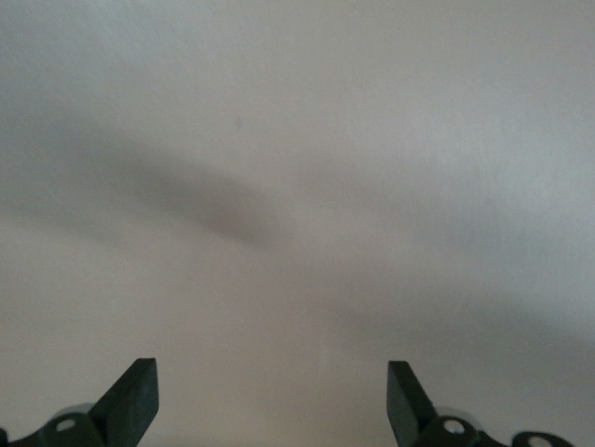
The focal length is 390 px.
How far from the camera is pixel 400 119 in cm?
25.1

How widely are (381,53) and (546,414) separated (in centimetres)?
31.9

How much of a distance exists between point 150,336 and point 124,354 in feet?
0.092

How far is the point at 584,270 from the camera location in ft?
0.932

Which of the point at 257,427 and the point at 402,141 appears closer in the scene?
the point at 402,141

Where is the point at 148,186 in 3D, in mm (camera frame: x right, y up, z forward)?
(-100, 25, 261)

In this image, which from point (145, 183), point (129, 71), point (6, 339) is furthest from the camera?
point (6, 339)

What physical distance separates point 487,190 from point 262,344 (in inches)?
7.76

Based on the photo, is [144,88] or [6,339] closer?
[144,88]

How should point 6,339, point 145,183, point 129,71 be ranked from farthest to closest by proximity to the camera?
1. point 6,339
2. point 145,183
3. point 129,71

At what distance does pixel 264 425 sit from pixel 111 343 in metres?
0.141

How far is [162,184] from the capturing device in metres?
0.261

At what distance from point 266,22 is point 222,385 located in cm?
26.4

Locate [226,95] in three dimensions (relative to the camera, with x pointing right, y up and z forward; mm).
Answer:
(-45, 80, 246)

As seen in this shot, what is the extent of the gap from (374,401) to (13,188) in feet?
1.020

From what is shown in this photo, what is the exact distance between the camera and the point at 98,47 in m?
0.236

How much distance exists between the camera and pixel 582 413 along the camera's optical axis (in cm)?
32.3

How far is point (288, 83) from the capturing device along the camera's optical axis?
0.800 ft

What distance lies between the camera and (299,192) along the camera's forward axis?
0.867 ft

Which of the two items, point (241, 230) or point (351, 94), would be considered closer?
point (351, 94)

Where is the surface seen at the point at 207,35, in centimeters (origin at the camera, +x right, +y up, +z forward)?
(-5.4, 11.2, 23.5)

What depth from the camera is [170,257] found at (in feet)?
0.907

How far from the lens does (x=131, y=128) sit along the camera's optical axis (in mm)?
251
